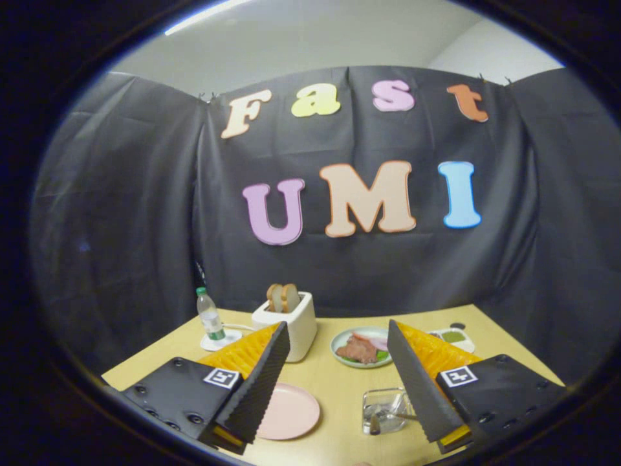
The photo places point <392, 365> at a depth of 41 centimeters.
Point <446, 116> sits 62 centimeters from the camera.
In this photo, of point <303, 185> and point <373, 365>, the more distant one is point <303, 185>.
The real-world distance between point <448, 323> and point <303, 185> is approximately 80 centimeters.
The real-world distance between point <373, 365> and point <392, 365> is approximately 6 centimeters.
